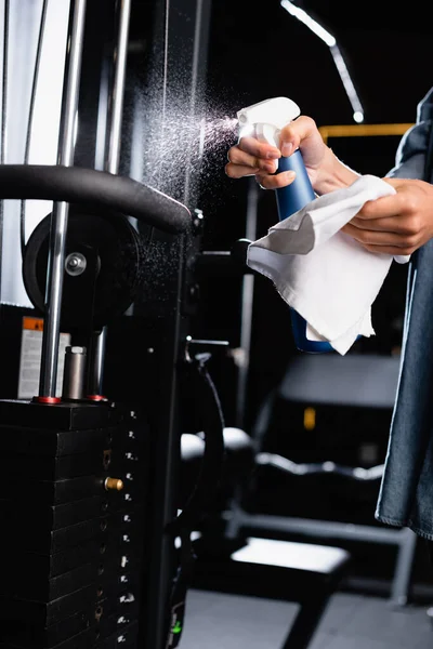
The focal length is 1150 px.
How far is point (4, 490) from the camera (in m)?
1.261
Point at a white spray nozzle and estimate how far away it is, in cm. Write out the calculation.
Position in the image: (267, 118)
Opposite edges: (240, 128), (299, 107)
Size in the image = sqrt((299 - 240)^2 + (128 - 107)^2) = 63 px
True size ≈ 6.6 cm
Depth = focal length * true size / size in the image = 1150 * 6.6 / 63 = 120.5 cm
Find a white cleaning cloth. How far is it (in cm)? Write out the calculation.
Position in the image: (327, 264)
Opposite edges: (325, 195), (340, 353)
Size in the image = sqrt((340 - 325)^2 + (353 - 195)^2) = 159 px
True size ≈ 17.1 cm
Depth = focal length * true size / size in the image = 1150 * 17.1 / 159 = 123.7 cm
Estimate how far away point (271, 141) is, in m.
1.219
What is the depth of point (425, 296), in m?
1.495
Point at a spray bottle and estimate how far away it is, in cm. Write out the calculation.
Position in the image: (290, 195)
Opposite edges: (269, 100), (314, 353)
Size in the image = sqrt((314 - 269)^2 + (353 - 100)^2) = 257 px
True size ≈ 27.4 cm
Depth = focal length * true size / size in the image = 1150 * 27.4 / 257 = 122.6 cm
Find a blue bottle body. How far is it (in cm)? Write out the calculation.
Position in the image: (286, 210)
Opposite edges: (292, 154), (310, 353)
Size in the image = sqrt((310 - 292)^2 + (353 - 154)^2) = 200 px
True size ≈ 22.3 cm
Depth = focal length * true size / size in the image = 1150 * 22.3 / 200 = 128.2 cm
